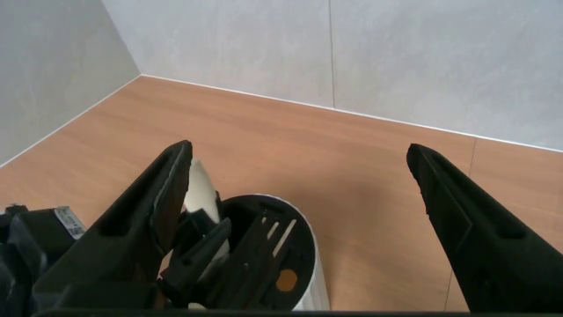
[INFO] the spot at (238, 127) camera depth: 30.5 inches
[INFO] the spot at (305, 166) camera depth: 24.5 inches
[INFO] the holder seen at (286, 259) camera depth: 10.9 inches
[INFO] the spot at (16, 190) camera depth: 29.5 inches
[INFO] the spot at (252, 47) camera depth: 28.5 inches
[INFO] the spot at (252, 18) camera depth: 26.2 inches
